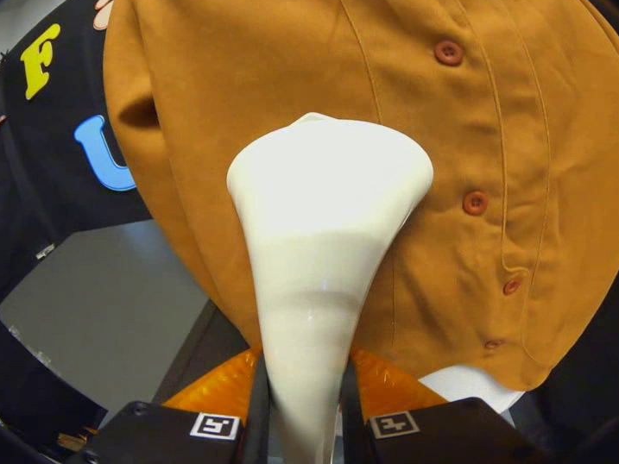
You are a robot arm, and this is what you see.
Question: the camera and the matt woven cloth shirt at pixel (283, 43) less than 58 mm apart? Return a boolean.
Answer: False

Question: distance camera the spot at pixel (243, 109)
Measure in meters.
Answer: 0.14 m

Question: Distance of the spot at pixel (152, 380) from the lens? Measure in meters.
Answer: 0.14 m

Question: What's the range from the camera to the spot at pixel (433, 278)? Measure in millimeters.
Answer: 169 mm

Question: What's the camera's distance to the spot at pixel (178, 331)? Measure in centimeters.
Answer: 18 cm

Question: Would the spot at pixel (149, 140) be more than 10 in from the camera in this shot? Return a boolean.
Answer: False

